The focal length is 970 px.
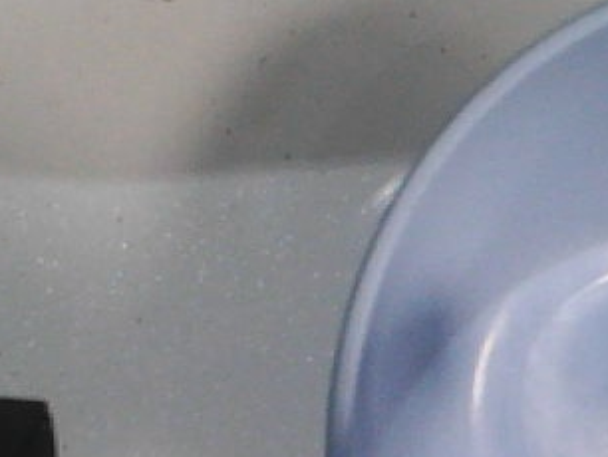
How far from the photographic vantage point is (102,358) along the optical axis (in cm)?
18.3

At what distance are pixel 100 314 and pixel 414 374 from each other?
0.060m

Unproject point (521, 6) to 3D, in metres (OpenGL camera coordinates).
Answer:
(0.044, 0.045, -0.196)

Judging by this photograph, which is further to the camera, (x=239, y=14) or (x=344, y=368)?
(x=239, y=14)

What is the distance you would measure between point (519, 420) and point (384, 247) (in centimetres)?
7.1

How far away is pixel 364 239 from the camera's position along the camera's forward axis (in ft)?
0.619

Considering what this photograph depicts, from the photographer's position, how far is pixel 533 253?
186mm

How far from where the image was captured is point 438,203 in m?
0.143

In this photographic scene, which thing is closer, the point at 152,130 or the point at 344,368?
the point at 344,368

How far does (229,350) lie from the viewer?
0.606 ft

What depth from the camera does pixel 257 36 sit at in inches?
7.56

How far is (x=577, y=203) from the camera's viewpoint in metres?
0.178

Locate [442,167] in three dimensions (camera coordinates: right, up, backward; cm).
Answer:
(1.9, 0.8, -13.3)

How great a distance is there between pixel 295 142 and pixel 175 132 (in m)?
0.023

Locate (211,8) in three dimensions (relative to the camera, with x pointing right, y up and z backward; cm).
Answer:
(-1.8, 4.3, -19.2)

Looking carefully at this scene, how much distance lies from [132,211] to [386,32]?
0.061m

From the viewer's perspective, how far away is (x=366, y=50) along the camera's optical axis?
0.633 feet

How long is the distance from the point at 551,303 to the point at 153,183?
80 millimetres

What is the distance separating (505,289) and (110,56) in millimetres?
88

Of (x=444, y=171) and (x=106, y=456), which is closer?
(x=444, y=171)

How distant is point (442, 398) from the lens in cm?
17.9
